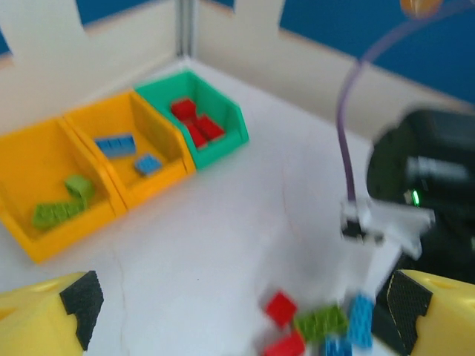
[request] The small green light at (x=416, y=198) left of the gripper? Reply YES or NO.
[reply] NO
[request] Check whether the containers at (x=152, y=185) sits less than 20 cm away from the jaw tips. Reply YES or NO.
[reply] NO
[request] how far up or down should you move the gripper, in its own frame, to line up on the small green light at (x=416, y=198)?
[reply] 0.8 in down
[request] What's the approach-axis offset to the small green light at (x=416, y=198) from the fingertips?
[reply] 3.7 in
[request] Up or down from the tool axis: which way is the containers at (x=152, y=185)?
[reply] down
